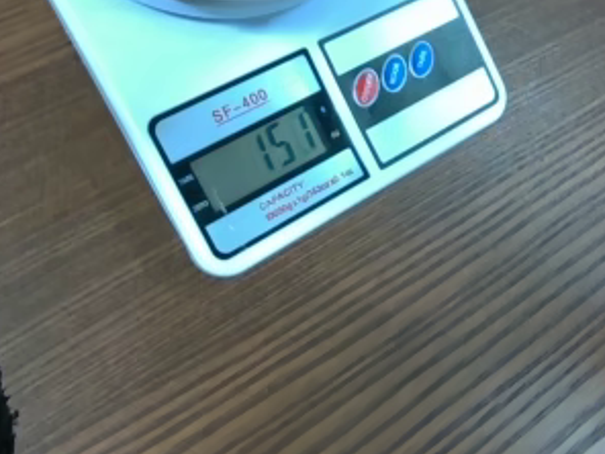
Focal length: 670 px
In this image, the depth of pixel [168, 180] is roughly 23 cm.
Between pixel [395, 367] and the white scale at [140, 39], the one lying at greater depth is pixel [395, 367].
Pixel [544, 70] sits 31 cm from the camera.
Between the buttons at [395, 70] and the white scale at [140, 39], the distance is 10 cm.
The buttons at [395, 70] lies at roughly 26 cm from the camera.
Pixel [550, 338] sits 29 cm from the camera.
The estimated depth of pixel [462, 154] from the camera is 29 cm.
Taking depth into account, pixel [587, 113] and pixel [550, 338] are 11 cm apart.
